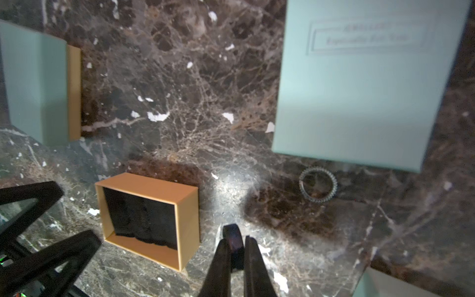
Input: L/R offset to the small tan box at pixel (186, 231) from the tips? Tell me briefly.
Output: My estimate is 3.4 centimetres left.
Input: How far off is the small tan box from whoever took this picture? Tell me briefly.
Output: The camera is 11.4 centimetres from the small tan box.
